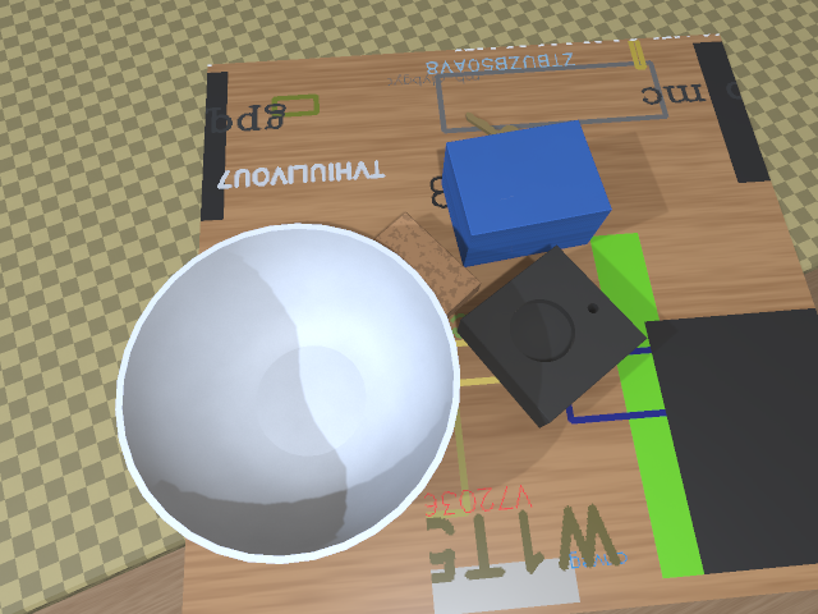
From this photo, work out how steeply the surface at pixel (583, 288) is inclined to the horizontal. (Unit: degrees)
0
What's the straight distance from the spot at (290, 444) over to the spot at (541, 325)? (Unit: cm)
15.1
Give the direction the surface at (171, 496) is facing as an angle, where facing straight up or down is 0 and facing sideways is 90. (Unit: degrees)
78
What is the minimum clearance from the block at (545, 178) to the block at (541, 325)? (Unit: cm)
0.6
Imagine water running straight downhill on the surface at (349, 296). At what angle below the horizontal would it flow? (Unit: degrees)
51
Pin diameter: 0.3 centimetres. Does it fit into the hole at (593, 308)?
Yes.
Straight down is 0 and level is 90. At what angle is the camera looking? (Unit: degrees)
19
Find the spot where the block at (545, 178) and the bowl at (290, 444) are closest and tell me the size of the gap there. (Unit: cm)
4.5
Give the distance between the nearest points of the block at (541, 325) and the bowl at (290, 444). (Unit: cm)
2.5
